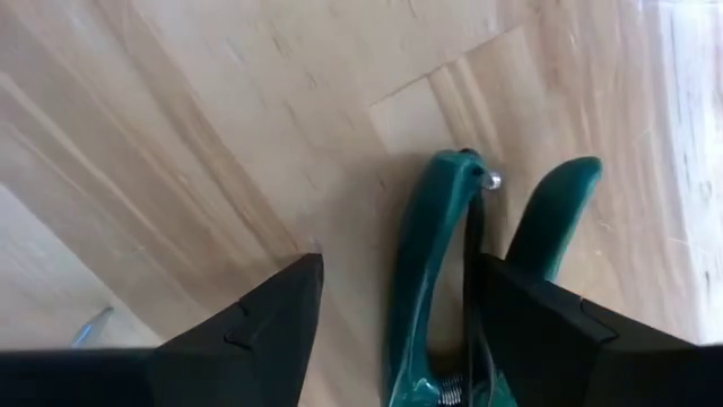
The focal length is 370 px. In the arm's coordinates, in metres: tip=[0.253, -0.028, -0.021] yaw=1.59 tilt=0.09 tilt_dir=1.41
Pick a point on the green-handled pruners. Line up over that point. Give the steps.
Green-handled pruners: pixel (426, 294)
Going straight down, the gripper lands at: (404, 266)
Gap right in the picture: about 0.004 m
Gap up in the picture: about -0.002 m
Picture right, in the arm's axes = (cos(yaw), sin(yaw)) = (cos(1.59), sin(1.59)) = (-0.019, 1.000)
Picture up, in the arm's axes = (-sin(yaw), cos(yaw)) = (-1.000, -0.019)
Move = gap right * picture right + gap up * picture up = 0.004 * (-0.019, 1.000) + (-0.002) * (-1.000, -0.019) = (0.002, 0.004) m
New position = tip + move = (0.253, -0.028) + (0.002, 0.004) = (0.255, -0.024) m
Length of the move = sqrt(0.002^2 + 0.004^2) = 0.004 m
Lined up before moving (within 0.02 m)? 0.004 < 0.02, so yes
